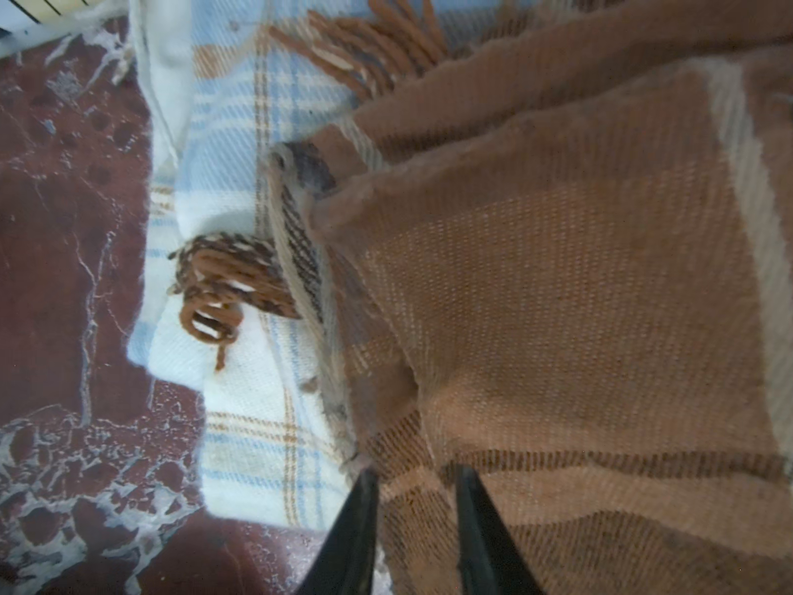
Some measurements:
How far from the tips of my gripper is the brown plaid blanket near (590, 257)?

About 0.080 metres.

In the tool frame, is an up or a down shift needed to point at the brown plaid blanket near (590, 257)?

Up.

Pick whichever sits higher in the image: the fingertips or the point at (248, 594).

The fingertips.

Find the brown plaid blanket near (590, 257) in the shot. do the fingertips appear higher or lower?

Lower.

